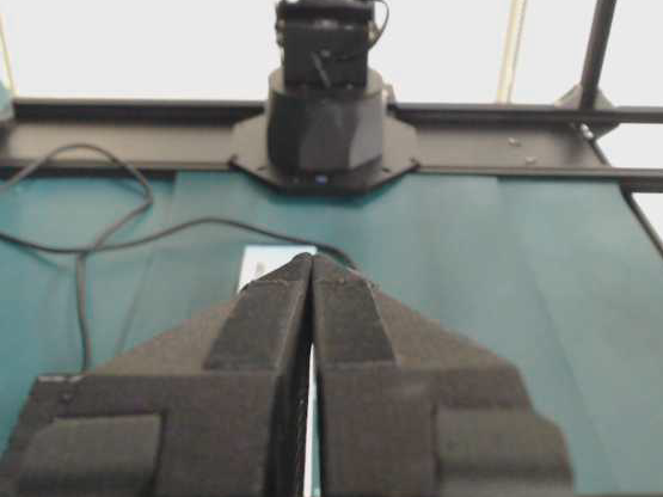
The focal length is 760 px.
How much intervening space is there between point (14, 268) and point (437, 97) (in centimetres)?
62.7

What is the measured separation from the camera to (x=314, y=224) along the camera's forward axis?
0.720 m

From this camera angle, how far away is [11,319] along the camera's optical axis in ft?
1.996

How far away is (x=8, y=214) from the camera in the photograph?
2.393 feet

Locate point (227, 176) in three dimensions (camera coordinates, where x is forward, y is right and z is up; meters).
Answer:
(0.785, -0.106, 0.073)

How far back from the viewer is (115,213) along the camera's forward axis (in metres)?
0.735

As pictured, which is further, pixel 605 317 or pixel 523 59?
pixel 523 59

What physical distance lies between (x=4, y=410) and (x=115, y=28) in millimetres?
638

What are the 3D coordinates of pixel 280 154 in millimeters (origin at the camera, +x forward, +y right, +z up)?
(776, -52, 94)

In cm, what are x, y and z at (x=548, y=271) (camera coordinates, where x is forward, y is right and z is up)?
(68.0, 19.0, -2.0)

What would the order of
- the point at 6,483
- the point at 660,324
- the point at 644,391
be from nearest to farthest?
the point at 6,483, the point at 644,391, the point at 660,324

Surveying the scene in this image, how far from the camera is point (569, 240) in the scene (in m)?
0.721

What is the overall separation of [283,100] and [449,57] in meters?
0.388

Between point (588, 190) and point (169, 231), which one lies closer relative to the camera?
point (169, 231)

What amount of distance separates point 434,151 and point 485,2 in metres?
0.270

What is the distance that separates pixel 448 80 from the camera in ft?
3.509

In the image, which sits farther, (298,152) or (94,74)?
(94,74)

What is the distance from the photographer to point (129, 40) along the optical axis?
103.2 centimetres

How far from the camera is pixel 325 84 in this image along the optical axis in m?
0.754

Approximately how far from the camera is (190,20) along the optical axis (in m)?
1.018

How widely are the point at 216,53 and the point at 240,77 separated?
0.150 feet

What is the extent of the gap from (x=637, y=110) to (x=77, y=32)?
728mm

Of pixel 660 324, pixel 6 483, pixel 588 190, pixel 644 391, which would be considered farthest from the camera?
pixel 588 190
